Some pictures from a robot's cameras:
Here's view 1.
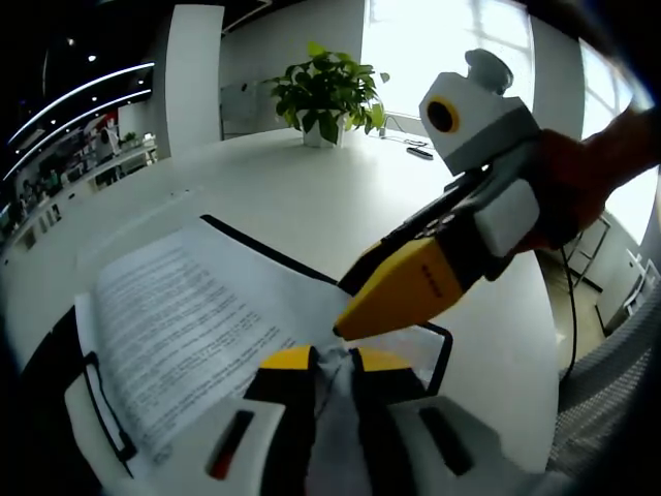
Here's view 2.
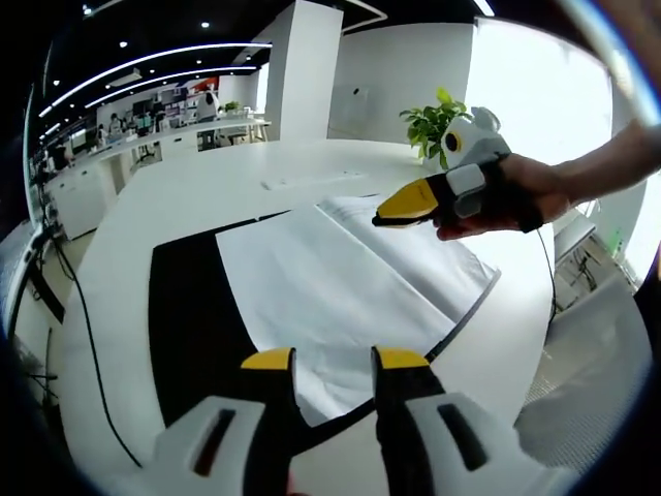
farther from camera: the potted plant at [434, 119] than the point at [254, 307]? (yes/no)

Yes.

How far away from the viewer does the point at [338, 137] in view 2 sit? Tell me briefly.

Somewhere near 3417 mm.

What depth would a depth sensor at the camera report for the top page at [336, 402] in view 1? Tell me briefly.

I'd estimate 93 mm.

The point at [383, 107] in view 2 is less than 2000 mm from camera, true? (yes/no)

No.

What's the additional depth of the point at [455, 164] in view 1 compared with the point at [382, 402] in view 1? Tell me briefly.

The point at [455, 164] in view 1 is 64 mm farther back.

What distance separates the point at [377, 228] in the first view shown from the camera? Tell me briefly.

Roughly 255 mm from the viewpoint.

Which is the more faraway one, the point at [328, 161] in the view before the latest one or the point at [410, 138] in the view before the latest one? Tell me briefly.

It would be the point at [410, 138] in the view before the latest one.

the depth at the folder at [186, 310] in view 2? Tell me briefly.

I'd estimate 189 mm.

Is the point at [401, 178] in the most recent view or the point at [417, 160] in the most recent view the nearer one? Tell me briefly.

the point at [401, 178] in the most recent view

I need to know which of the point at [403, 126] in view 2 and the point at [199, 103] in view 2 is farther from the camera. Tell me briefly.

I'd go with the point at [199, 103] in view 2.

